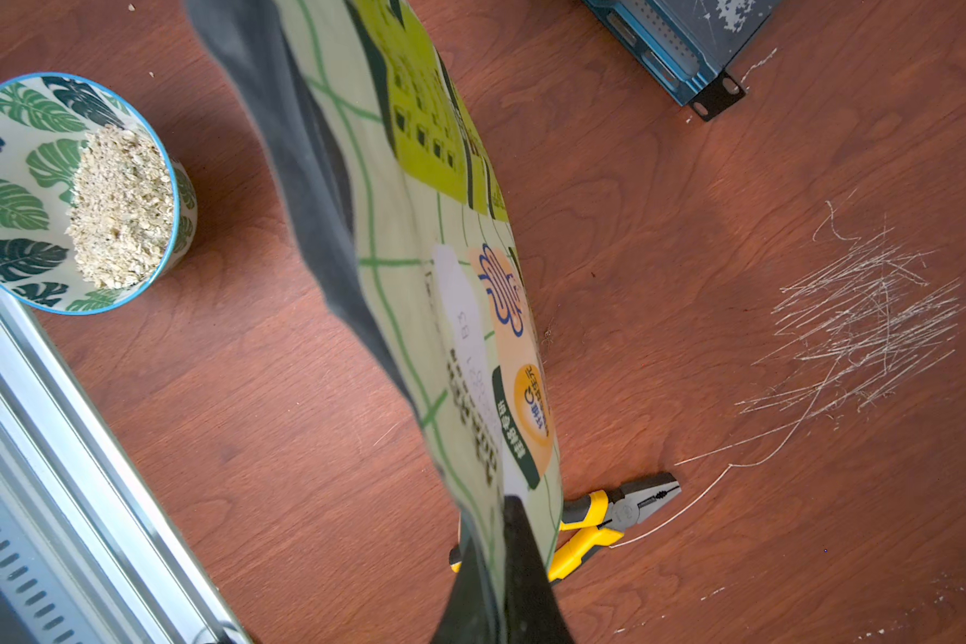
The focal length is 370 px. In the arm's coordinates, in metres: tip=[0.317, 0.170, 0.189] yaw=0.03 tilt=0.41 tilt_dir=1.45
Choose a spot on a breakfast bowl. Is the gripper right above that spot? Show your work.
Breakfast bowl: pixel (92, 234)
Spot straight below the gripper: (490, 369)
Error right in the image ≈ -0.239 m
Error up in the image ≈ 0.083 m
Image right, in the arm's axes = (cos(yaw), sin(yaw)) = (cos(0.03), sin(0.03)) = (1.000, 0.030)
Image up, in the arm's axes = (-sin(yaw), cos(yaw)) = (-0.030, 1.000)
Move = error right · image right + error up · image up = -0.239 · (1.000, 0.030) + 0.083 · (-0.030, 1.000) = (-0.241, 0.076) m
New position = tip + move = (0.317, 0.170) + (-0.241, 0.076) = (0.076, 0.246) m
Distance to move = √((-0.241)² + 0.076²) = 0.253 m
Lined up (within 0.02 m)? 0.253 ≥ 0.02, so no
